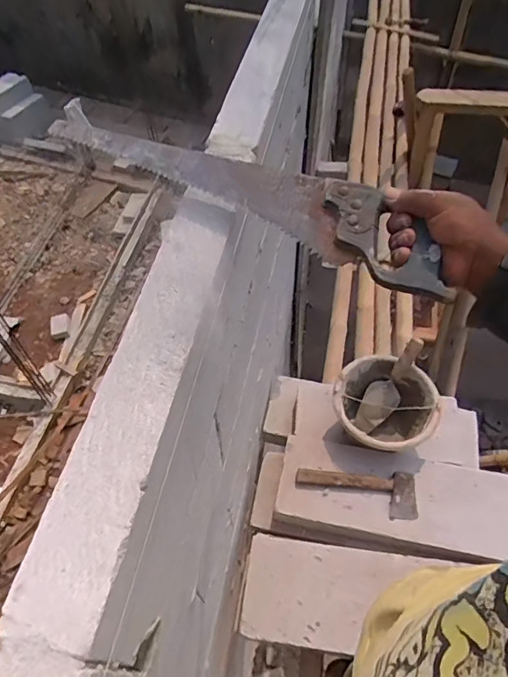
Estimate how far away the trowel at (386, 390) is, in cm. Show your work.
Opposite edges: (423, 344), (352, 424)
Physical size ≈ 27.3 cm
Size in the image = √((423 - 352)² + (424 - 344)²) = 107 px
Focal length ≈ 490 px
Distance from the camera = focal length · physical size / size in the image = 490 · 27.3 / 107 = 125.0 cm
